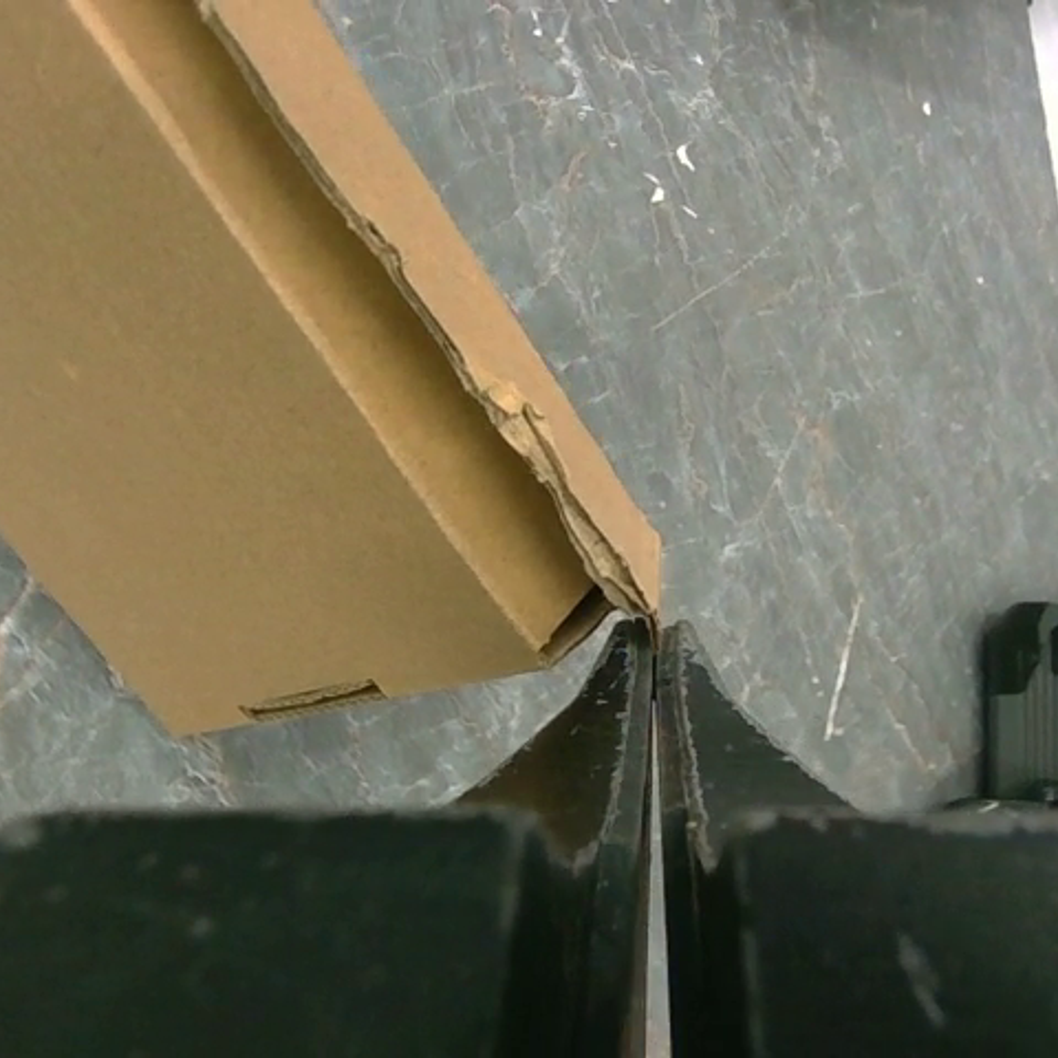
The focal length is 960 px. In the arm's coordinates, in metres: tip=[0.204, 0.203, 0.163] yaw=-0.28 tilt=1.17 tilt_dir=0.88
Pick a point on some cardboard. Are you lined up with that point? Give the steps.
Cardboard: at (89, 208)
Going straight down, the gripper lands at: (278, 642)
Error right in the picture ≈ -0.077 m
Error up in the picture ≈ 0.055 m
Picture right, in the arm's axes = (cos(yaw), sin(yaw)) = (cos(-0.28), sin(-0.28)) = (0.961, -0.276)
Picture up, in the arm's axes = (-sin(yaw), cos(yaw)) = (0.276, 0.961)
Move = error right × picture right + error up × picture up = -0.077 × (0.961, -0.276) + 0.055 × (0.276, 0.961) = (-0.059, 0.074) m
Target = tip + move = (0.204, 0.203) + (-0.059, 0.074) = (0.145, 0.277) m
Length of the move = √((-0.059)² + 0.074²) = 0.095 m
Lined up (within 0.02 m)? 0.095 ≥ 0.02, so no
